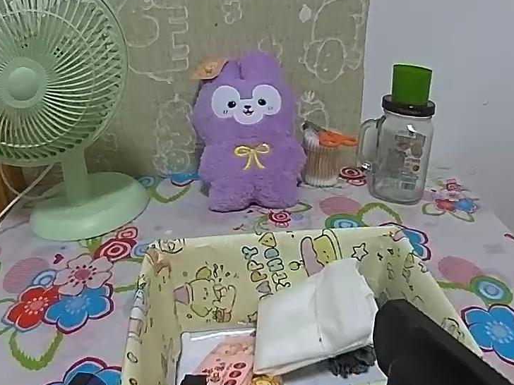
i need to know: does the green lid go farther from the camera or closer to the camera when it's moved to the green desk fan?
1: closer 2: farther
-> 1
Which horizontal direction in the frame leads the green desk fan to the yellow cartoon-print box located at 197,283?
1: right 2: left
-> 1
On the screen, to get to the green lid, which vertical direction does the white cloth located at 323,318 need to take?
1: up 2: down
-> 1
